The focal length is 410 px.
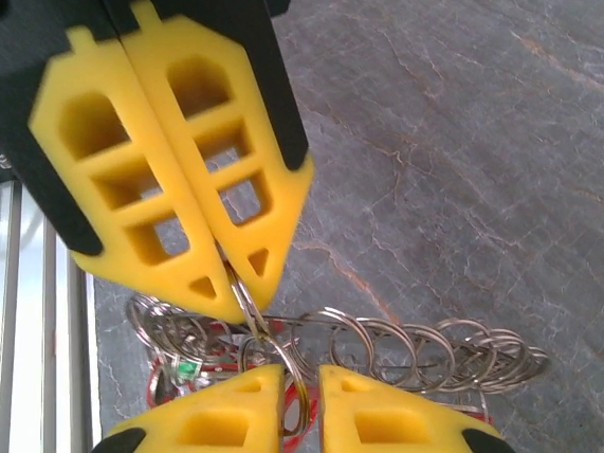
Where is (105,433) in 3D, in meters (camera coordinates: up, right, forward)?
(-0.125, -0.119, 0.246)

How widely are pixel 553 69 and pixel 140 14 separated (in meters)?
0.364

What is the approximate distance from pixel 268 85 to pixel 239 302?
0.047 metres

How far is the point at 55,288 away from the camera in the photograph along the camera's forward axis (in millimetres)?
298

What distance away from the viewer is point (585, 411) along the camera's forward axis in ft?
0.721

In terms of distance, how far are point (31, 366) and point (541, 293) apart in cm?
33.2

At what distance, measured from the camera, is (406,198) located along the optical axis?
296 mm

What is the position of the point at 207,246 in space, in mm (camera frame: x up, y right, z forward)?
(-4, -20, 87)

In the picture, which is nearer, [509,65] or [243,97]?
[243,97]

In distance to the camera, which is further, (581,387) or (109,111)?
(581,387)

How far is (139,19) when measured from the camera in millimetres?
71

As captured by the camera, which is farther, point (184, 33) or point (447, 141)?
point (447, 141)

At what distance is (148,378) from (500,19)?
0.410m

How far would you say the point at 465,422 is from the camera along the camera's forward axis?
65mm

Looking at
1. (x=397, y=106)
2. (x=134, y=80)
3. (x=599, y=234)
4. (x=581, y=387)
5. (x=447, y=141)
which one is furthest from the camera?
(x=397, y=106)

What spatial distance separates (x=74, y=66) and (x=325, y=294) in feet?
0.716

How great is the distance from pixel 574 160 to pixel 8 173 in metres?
0.448

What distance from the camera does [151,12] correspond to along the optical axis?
0.072 m

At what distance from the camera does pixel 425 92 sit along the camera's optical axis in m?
0.341

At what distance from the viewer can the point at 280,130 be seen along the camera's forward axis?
0.280 feet

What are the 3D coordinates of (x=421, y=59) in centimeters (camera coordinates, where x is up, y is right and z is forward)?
(14.5, 10.4, 36.0)

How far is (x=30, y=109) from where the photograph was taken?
0.232ft

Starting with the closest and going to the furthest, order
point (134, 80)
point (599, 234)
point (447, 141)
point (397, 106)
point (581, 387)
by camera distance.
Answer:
point (134, 80) < point (581, 387) < point (599, 234) < point (447, 141) < point (397, 106)
